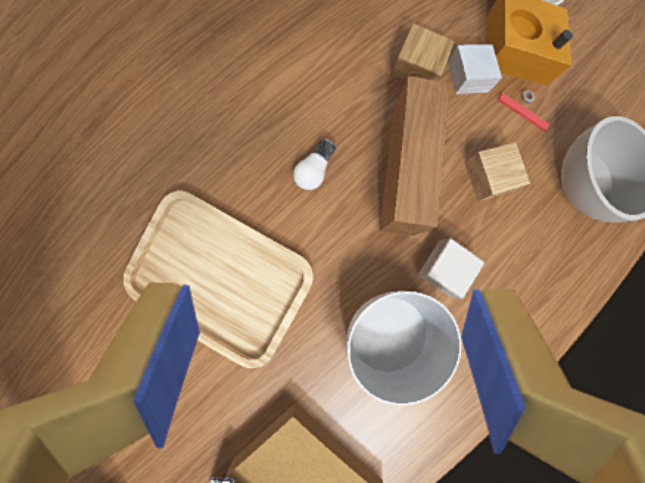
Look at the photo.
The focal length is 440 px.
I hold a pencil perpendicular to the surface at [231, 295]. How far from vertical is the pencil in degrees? 0
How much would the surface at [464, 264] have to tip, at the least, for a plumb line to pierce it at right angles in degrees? 0
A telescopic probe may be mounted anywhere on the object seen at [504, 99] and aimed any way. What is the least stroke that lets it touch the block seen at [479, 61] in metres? 0.013
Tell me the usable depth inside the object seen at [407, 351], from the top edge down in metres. 0.077
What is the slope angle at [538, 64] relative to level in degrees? 89
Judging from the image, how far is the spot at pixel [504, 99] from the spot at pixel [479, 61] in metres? 0.055
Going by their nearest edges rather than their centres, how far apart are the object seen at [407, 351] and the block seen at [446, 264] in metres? 0.019
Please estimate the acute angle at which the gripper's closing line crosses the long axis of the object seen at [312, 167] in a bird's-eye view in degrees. 58
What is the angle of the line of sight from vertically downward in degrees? 4
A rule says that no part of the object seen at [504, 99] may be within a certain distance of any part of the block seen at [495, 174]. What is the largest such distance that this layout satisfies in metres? 0.052
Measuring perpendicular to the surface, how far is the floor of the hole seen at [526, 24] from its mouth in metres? 0.013
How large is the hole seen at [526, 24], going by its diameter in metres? 0.036
